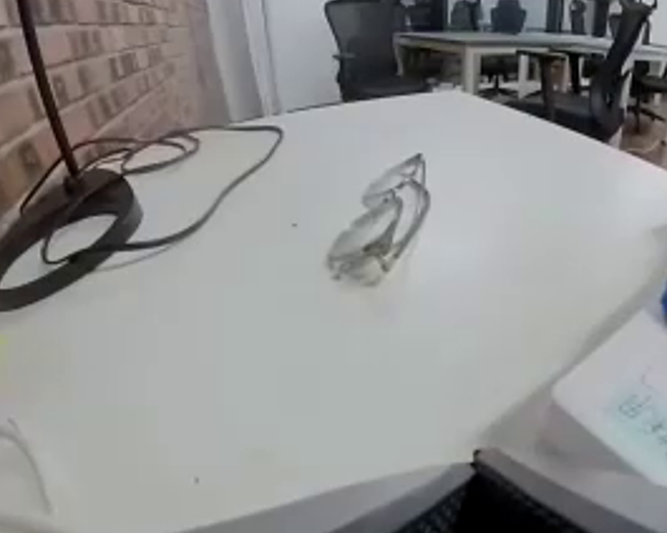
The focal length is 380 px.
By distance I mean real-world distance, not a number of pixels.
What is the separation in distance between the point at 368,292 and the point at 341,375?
0.05 metres

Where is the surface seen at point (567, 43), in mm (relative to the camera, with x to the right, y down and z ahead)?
(1383, -1474, 1896)

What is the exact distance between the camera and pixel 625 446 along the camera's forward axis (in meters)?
0.08

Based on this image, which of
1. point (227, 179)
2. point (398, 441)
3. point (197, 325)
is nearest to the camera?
point (398, 441)

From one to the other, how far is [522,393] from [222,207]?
259 millimetres

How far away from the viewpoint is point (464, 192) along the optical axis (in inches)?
10.34

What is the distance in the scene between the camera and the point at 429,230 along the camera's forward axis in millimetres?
227

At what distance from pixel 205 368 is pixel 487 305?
5.09 inches

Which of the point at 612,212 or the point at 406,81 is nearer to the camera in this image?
the point at 612,212

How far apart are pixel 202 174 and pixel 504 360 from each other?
0.34m

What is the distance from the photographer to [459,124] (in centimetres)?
40.8

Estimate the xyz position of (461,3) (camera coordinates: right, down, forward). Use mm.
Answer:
(1108, -2700, 3255)

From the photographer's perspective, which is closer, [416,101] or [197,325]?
[197,325]

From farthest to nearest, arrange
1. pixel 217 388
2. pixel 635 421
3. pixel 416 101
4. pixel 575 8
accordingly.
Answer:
1. pixel 575 8
2. pixel 416 101
3. pixel 217 388
4. pixel 635 421

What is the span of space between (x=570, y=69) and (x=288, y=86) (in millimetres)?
2417

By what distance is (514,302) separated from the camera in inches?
6.32

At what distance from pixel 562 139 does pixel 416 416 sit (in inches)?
13.66

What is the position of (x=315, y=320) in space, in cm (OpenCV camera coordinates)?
(-0.9, 2.5, 18.1)

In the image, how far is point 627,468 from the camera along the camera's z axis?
0.08m

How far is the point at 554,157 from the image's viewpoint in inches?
11.68

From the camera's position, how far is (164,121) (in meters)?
1.16

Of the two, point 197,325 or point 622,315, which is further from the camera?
point 197,325

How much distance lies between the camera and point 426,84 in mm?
2525
